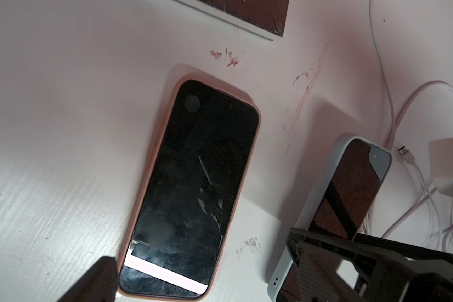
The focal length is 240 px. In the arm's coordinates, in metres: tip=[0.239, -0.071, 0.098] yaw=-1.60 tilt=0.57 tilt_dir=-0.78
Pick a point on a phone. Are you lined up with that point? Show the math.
Phone: at (188, 195)
Spot straight below the gripper: (162, 198)
Gap right in the picture ≈ 0.019 m
Gap up in the picture ≈ 0.000 m
Picture right, in the arm's axes = (cos(yaw), sin(yaw)) = (cos(-1.60), sin(-1.60)) = (-0.029, -1.000)
Picture up, in the arm's axes = (-sin(yaw), cos(yaw)) = (1.000, -0.029)
Move = gap right * picture right + gap up * picture up = 0.019 * (-0.029, -1.000) + 0.000 * (1.000, -0.029) = (-0.001, -0.019) m
Target = tip + move = (0.239, -0.071) + (-0.001, -0.019) = (0.238, -0.090) m
Distance to move = sqrt((-0.001)^2 + (-0.019)^2) = 0.019 m
Lined up (within 0.02 m)? 0.019 < 0.02, so yes
